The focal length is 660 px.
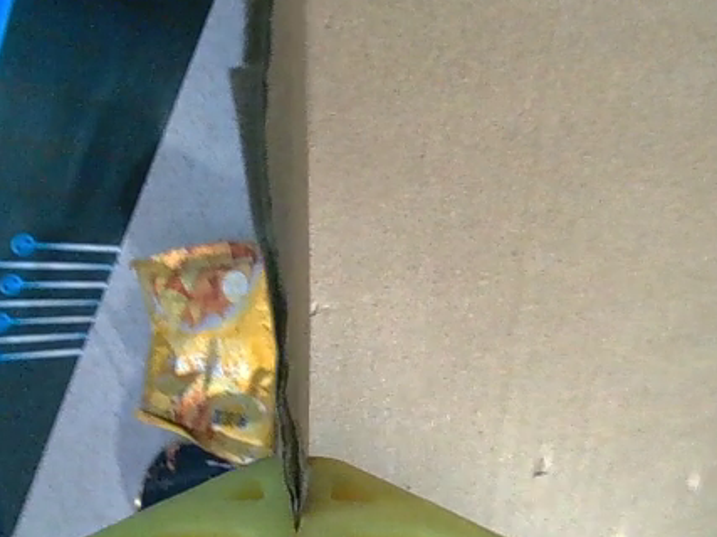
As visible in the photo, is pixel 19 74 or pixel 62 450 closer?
pixel 19 74

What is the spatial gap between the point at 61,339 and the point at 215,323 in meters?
0.21

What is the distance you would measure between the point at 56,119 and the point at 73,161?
37 mm

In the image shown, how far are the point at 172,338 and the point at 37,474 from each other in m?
0.29

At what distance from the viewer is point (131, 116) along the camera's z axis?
47.7 cm

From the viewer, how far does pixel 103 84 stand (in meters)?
0.45

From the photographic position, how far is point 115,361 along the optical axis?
21.43 inches

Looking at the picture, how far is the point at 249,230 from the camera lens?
450 millimetres

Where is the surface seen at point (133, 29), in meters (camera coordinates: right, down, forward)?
(-0.157, -0.167, 0.438)

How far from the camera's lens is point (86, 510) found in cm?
57.1

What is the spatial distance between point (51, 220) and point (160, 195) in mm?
86

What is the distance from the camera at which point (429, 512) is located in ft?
0.25

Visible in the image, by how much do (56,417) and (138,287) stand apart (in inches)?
7.19

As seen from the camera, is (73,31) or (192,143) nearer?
(73,31)

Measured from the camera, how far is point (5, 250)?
1.524 feet

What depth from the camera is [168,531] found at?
0.07m

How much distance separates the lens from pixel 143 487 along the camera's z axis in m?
0.49

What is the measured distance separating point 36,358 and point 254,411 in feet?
0.79

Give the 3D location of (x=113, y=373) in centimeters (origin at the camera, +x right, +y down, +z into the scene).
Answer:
(-21.1, 9.1, 54.6)

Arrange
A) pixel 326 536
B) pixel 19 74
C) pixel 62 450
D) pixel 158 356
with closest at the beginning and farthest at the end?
pixel 326 536 < pixel 19 74 < pixel 158 356 < pixel 62 450

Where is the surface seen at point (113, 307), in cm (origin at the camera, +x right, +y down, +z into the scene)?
(-21.2, 3.4, 54.6)

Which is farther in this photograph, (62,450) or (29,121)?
(62,450)

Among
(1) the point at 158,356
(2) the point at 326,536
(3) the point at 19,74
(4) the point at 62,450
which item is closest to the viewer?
(2) the point at 326,536
